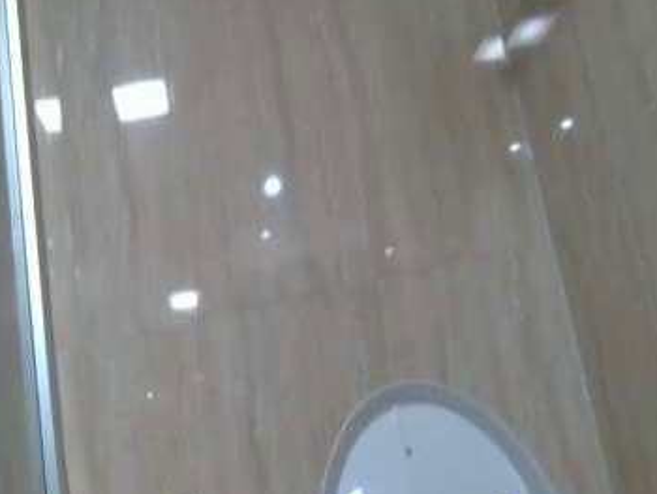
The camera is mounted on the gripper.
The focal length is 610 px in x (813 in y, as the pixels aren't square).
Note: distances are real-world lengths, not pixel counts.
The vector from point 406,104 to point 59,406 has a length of 2.8 feet.
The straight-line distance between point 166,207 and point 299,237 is 0.9 feet.
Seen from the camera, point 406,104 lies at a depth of 4.6 feet.
